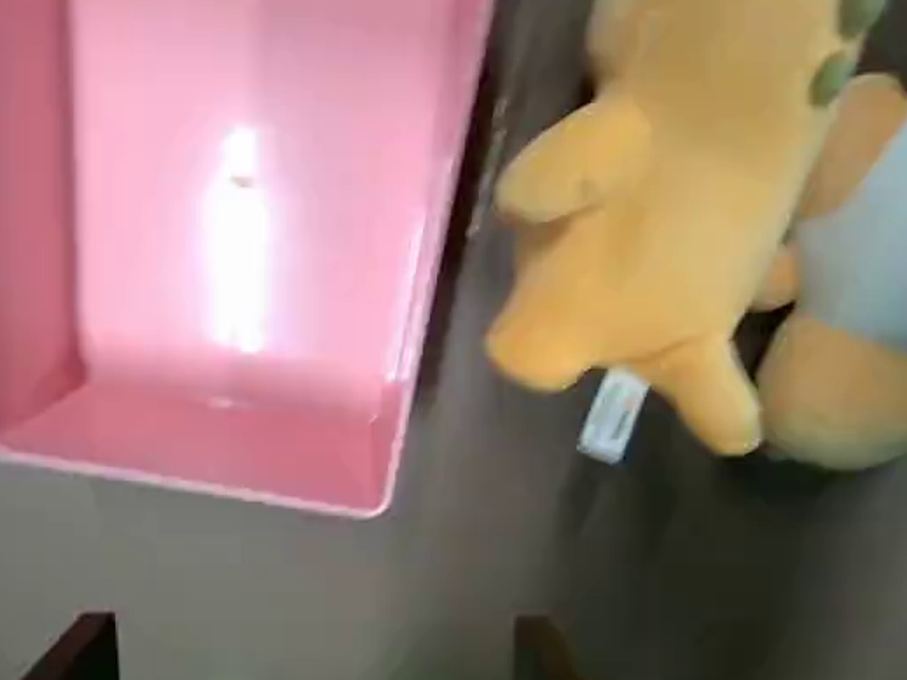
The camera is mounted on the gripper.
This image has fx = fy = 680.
fingertips to the tag located at column 610, row 422 along approach axis ... 19.1 cm
the bright yellow plush located at column 650, row 205 approach depth from fingertips ... 17.0 cm
wrist-cam vertical offset from the tool axis to the bright yellow plush located at column 650, row 205 ... up: 12.2 cm
L/R offset from the gripper to the tag located at column 610, row 422 ... right: 13.3 cm
the bright yellow plush located at column 650, row 205 offset from gripper (L/R) ... right: 13.9 cm
Image up/down needed from the gripper's centerline for the tag located at column 610, row 422 ... up
